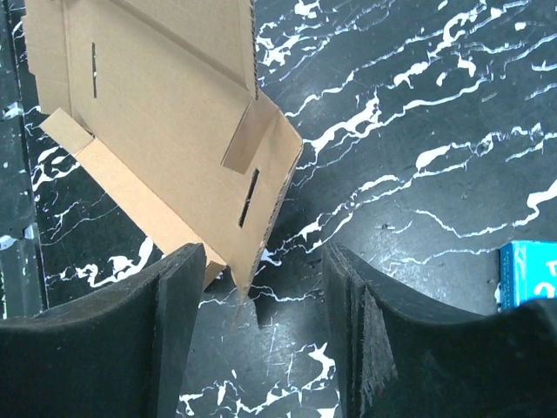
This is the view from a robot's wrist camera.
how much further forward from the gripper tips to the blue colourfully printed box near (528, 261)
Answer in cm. Roughly 1.6 centimeters.
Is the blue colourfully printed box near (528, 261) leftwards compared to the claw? no
